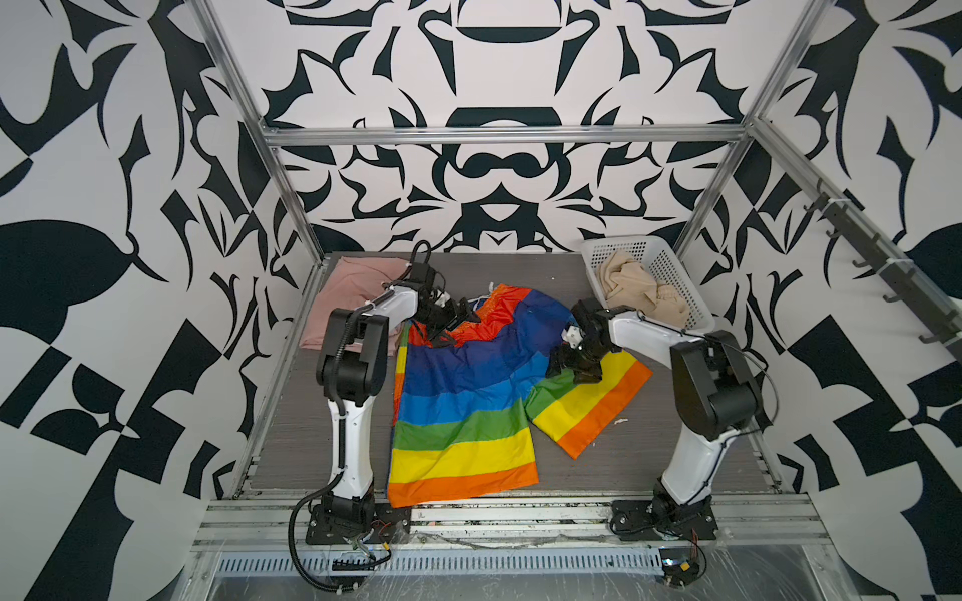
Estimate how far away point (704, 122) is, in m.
0.958
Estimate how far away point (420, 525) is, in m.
0.762
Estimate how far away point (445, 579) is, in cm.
69.7
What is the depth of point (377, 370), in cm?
59.5
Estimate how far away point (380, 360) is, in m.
0.605
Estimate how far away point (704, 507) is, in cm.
66.2
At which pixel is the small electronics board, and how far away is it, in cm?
(679, 568), 71.3 cm
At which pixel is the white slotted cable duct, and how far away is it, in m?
(623, 559), 0.720 m
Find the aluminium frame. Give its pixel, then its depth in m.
(570, 524), 0.765 m
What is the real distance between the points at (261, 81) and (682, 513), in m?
1.232
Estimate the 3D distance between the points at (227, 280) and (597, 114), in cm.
95.6
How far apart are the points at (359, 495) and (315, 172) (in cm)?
83.4
